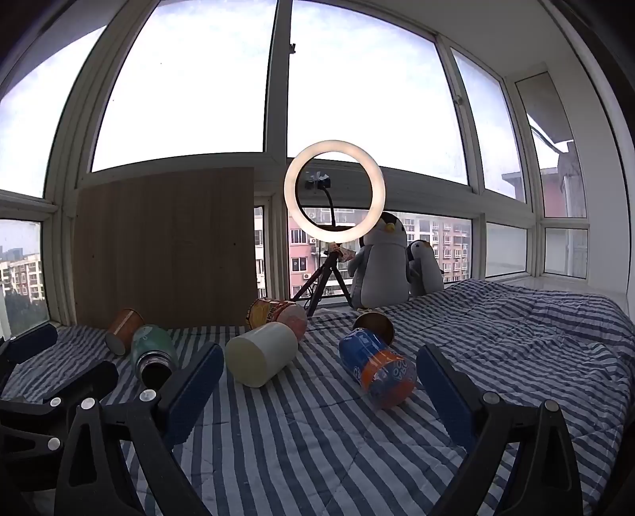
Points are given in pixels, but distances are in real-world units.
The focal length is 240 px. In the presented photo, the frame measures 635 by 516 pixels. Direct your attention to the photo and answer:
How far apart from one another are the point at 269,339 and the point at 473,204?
1.02m

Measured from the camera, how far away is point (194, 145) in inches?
22.74

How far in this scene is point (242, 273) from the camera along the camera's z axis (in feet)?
1.89

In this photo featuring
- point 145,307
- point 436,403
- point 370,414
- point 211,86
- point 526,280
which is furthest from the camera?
point 526,280

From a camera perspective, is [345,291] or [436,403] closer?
[436,403]

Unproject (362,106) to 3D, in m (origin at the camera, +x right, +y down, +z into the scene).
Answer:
(0.165, -0.621, 0.744)

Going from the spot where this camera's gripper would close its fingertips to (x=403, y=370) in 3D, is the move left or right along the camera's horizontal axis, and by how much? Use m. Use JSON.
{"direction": "right", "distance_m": 0.091}

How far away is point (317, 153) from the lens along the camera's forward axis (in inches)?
21.17

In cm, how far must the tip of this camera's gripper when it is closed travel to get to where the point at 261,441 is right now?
16.0

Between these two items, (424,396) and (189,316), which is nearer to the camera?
(424,396)

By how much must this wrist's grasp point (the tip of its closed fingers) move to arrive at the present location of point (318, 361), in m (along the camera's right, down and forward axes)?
(-0.001, 0.105, 0.253)

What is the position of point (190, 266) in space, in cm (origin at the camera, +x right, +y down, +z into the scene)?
(-30.9, -1.9, 53.7)

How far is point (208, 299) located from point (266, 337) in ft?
0.99

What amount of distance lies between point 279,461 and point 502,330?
19.49 inches

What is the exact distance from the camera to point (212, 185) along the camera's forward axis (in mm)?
552

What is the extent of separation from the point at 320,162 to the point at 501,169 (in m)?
1.15

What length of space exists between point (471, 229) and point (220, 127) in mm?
1109

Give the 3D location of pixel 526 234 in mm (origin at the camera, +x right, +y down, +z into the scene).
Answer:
(1395, -269, 1192)

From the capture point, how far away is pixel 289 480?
15.1 cm

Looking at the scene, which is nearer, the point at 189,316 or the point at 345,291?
the point at 189,316

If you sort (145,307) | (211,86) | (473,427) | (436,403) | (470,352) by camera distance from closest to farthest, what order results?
(473,427), (436,403), (470,352), (145,307), (211,86)

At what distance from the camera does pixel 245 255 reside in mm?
580

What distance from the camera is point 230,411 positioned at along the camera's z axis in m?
0.25

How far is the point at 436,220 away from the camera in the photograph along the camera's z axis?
923 mm

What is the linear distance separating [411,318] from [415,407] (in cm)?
34.5

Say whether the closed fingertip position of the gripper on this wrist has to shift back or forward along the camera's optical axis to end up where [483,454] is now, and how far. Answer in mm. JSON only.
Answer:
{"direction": "back", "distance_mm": 91}

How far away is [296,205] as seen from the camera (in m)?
0.61
